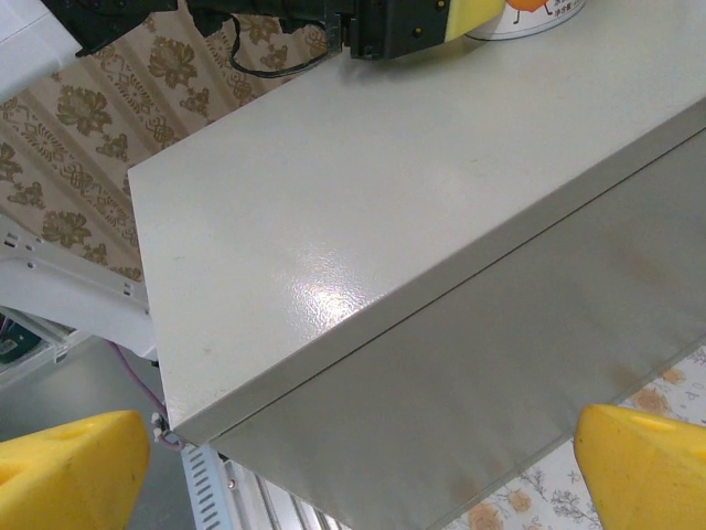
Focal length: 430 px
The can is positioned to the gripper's right.
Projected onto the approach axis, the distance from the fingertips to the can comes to 208 mm.
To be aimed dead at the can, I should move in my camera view up.
